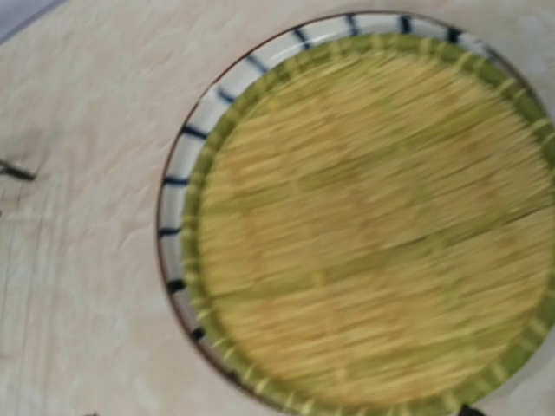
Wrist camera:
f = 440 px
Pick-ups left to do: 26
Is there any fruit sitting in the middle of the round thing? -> No, there is no fruit on it.
Could you check which is nearer to the camera, the yellow-green woven plate at x=373, y=234 or the striped plate at x=186, y=156? Tell me briefly. -> The yellow-green woven plate, I think.
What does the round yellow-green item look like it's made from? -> It seems to be made of woven bamboo or a similar plant fiber.
Estimate the distance between the camera and the surface at x=59, y=225. Use centimetres. Round it. Tell me briefly. -> It's 32 centimetres away.
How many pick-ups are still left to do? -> 26 pick-ups
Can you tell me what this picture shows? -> A slightly blurry view from above shows a round yellow-green woven mat or tray resting on a white dish with dark stripes around its rim, on a pale surface.
distance camera the surface at x=532, y=107
Use centimetres. Round it. Tell me briefly. -> Somewhere near 16 centimetres.
